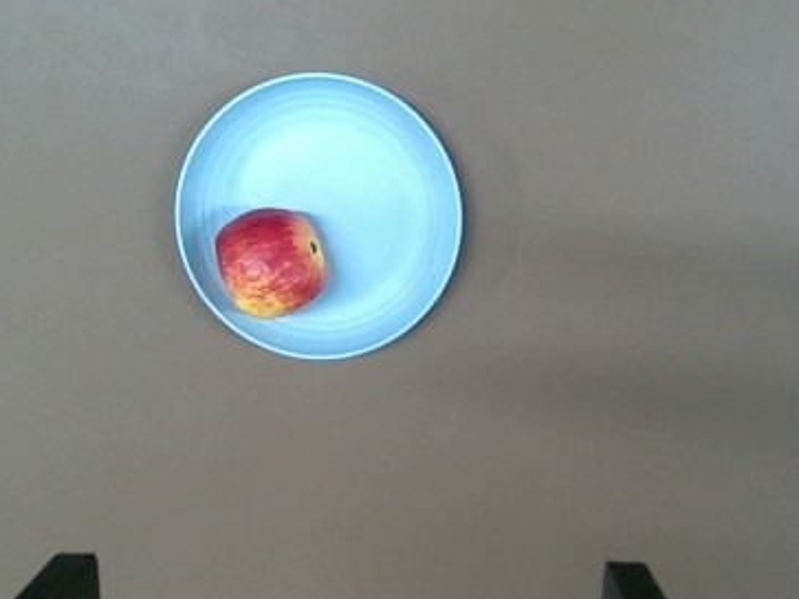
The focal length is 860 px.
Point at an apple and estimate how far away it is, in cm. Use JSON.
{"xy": [274, 267], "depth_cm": 55.1}
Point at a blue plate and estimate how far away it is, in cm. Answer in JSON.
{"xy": [333, 148], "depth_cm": 60.0}
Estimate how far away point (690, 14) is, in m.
0.59
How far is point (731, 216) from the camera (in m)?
0.61
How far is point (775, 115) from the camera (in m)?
0.60
